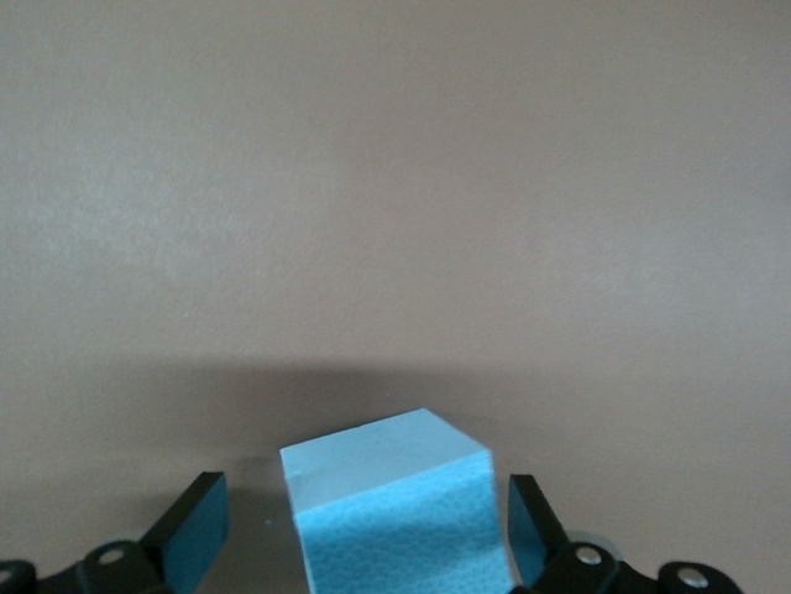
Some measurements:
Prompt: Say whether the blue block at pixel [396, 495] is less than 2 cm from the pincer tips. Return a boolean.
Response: false

